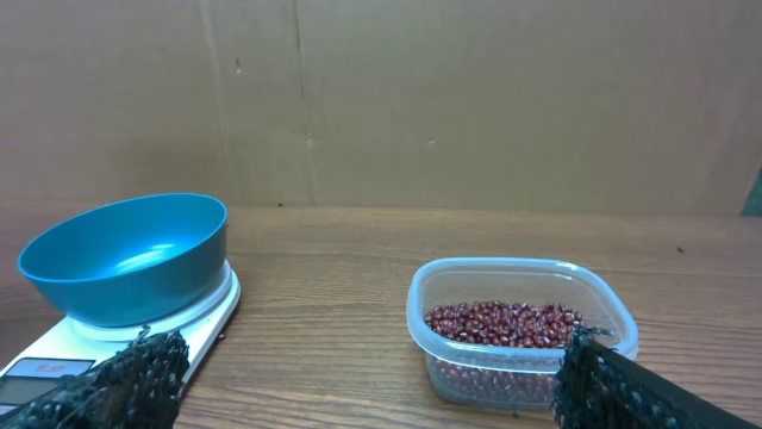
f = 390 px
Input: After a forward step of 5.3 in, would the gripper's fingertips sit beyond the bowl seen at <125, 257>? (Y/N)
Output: N
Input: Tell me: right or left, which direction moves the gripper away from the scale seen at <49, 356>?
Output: right
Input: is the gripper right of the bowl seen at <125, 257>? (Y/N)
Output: Y
